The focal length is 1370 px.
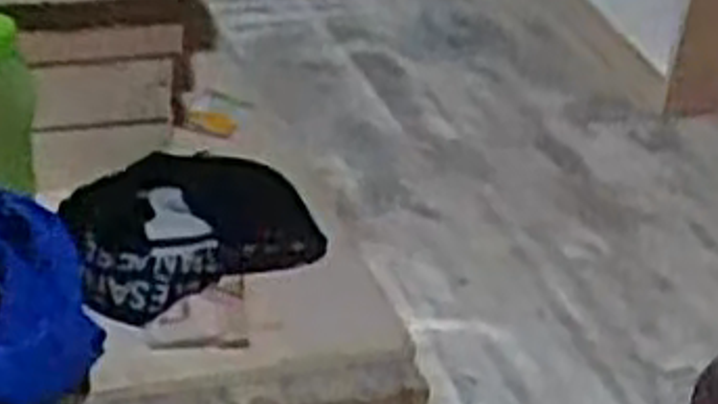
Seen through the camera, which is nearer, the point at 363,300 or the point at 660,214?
the point at 363,300

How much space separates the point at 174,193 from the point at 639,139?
1724mm

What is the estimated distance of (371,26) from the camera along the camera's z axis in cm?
295.5

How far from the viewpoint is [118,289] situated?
3.598 feet

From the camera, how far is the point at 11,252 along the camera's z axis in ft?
3.470

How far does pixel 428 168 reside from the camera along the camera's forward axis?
2440 millimetres

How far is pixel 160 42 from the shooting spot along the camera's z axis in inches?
47.91

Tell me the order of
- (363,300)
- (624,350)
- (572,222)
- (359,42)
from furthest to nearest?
(359,42)
(572,222)
(624,350)
(363,300)

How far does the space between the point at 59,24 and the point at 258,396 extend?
13.98 inches

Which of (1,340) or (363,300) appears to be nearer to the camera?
(1,340)

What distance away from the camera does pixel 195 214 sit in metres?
1.197

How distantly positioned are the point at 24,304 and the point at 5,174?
224mm

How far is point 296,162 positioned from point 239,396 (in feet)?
4.774

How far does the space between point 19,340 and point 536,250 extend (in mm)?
1426

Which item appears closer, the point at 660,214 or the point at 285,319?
the point at 285,319

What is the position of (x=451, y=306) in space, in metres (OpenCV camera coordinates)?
(0.150, 0.171, 2.264)

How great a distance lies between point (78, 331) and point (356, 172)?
1.545m

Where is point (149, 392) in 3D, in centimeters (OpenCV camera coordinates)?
(-16.3, 14.8, 106.3)

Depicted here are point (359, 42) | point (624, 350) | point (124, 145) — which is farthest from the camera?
point (359, 42)

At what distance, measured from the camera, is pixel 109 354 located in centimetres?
106.6

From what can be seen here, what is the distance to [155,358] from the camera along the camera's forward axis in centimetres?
107.8

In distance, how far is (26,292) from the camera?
1.056m

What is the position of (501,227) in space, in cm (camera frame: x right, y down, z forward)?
(24.5, 4.3, 239.3)
